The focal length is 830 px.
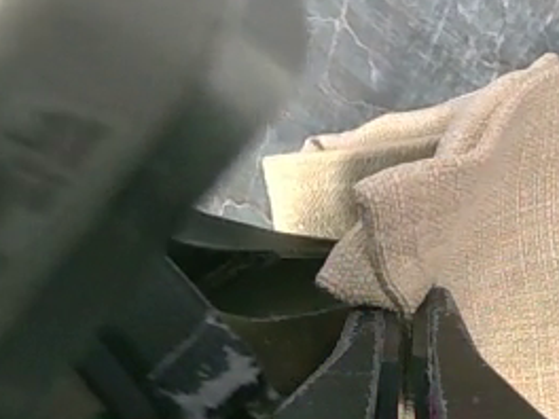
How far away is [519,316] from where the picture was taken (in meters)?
0.15

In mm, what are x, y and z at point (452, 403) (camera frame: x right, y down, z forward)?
(19, 21, 90)

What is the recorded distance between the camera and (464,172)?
0.446 ft

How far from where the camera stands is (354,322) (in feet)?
0.41

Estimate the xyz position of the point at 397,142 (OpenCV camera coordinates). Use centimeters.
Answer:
(2.6, -1.5, 18.1)

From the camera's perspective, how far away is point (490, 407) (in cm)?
8.8

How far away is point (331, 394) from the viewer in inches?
3.74

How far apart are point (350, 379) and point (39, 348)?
0.116 feet

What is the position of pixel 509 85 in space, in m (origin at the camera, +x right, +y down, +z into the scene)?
(0.043, -0.023, 0.150)

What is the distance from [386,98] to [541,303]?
0.250 feet

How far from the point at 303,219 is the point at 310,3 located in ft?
0.20

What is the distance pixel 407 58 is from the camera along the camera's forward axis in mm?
203

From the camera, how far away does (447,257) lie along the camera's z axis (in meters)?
0.14

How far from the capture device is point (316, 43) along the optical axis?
22.1 cm

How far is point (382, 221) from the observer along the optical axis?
127mm

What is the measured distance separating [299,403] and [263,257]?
6.7cm
